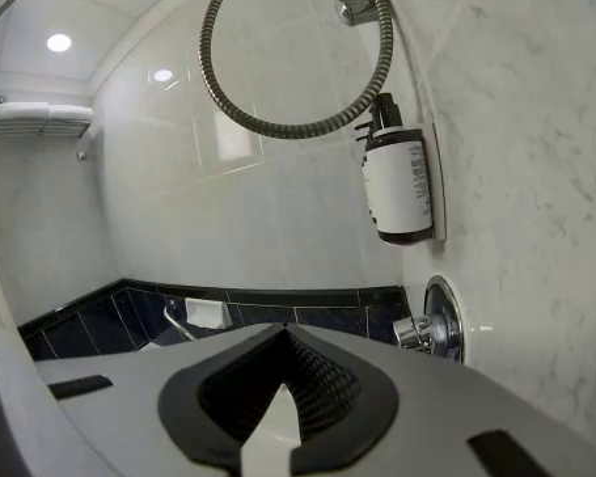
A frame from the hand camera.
Is the spot at (172, 254) nearer to the point the photo was taken from than the spot at (283, 243)? True or false?
Answer: False
Please tell me whether the spot at (335, 206) or the spot at (338, 329) is farther from the camera.
Answer: The spot at (338, 329)
Estimate, in the real 3D scene, the distance from the spot at (283, 243) to the spot at (461, 239). I need it in cm.
Answer: 47.1 centimeters
What's the distance from my viewpoint to the spot at (461, 239) (cm)?
Answer: 15.6 centimeters
Any idea how far the spot at (216, 219) is from the spot at (172, 254) (cm)?
Answer: 32.4 centimeters
Taking depth into account, what's the distance between the spot at (338, 329) and the spot at (144, 305) (cm)?
Answer: 111.6 centimeters
Which has the larger depth value, the spot at (144, 305) or the spot at (216, 219)?
Answer: The spot at (144, 305)
